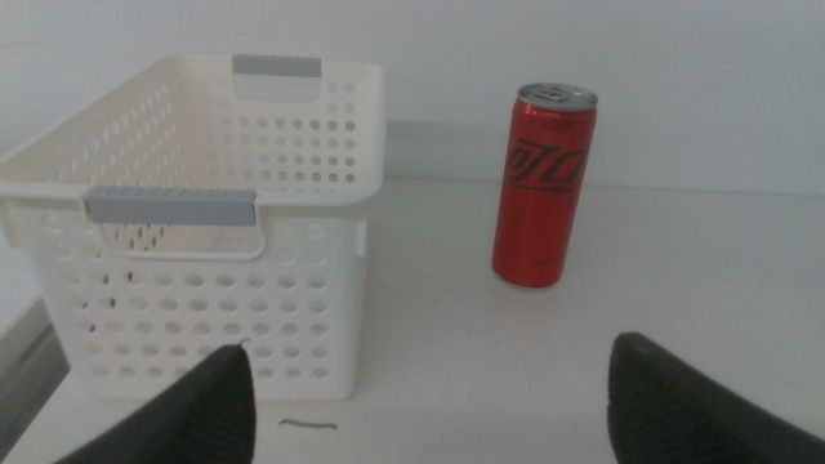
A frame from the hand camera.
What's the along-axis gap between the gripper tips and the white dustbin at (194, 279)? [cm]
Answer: 16.5 cm
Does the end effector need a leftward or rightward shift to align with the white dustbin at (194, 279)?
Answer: left
